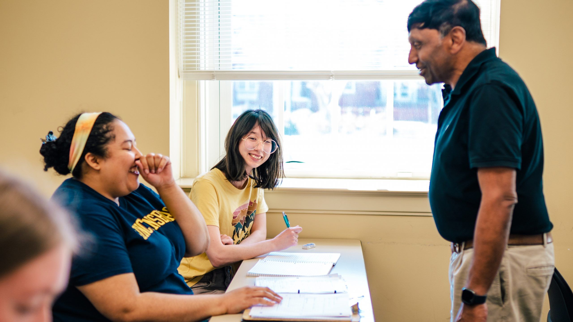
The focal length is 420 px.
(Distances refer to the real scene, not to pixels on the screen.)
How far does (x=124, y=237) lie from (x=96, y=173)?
0.21 metres

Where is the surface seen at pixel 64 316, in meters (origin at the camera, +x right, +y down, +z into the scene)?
(-0.61, 0.43, 1.16)

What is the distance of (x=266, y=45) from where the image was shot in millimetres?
2449

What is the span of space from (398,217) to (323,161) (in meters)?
0.61

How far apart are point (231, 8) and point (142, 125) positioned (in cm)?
87

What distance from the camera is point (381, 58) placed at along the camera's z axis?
239 centimetres

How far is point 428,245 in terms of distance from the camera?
2.32 meters

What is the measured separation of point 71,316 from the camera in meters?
1.16

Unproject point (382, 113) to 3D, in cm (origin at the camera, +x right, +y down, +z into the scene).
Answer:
(60, -30, 263)

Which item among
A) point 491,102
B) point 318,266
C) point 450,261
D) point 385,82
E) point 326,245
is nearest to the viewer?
point 491,102

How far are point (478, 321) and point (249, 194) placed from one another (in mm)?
1245

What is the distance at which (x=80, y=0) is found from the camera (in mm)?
2389

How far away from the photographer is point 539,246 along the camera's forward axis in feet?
3.97

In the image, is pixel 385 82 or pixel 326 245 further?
pixel 385 82

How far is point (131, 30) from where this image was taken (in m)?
2.37

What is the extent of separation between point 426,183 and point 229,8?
1.57 meters

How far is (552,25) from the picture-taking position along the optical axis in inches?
87.1

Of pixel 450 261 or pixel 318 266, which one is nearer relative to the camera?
pixel 450 261

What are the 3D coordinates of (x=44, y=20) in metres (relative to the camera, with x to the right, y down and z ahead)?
(-1.39, -0.80, 2.41)

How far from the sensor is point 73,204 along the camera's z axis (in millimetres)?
1168

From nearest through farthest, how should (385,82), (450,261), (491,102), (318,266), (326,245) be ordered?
(491,102) → (450,261) → (318,266) → (326,245) → (385,82)

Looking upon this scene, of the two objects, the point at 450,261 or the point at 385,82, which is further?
the point at 385,82

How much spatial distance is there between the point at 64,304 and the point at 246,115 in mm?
1197
